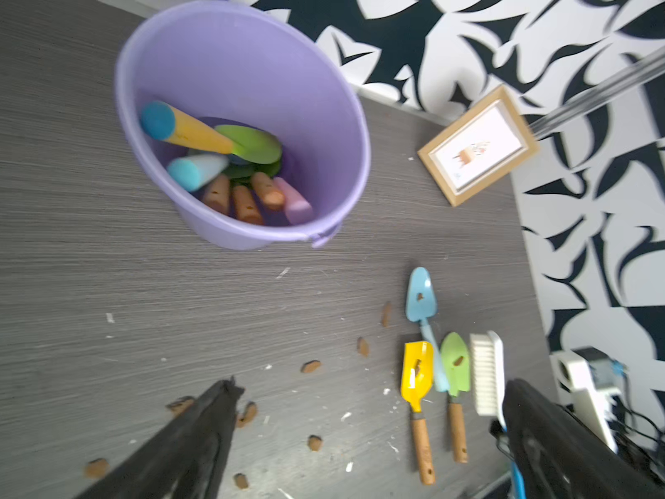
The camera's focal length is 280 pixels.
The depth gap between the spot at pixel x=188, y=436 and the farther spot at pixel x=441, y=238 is 0.478 metres.
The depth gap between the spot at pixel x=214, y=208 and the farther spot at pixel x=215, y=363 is 0.096 metres.
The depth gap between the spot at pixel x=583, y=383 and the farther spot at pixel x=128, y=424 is 0.047 metres.
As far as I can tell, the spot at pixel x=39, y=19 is 0.350 metres from the camera.
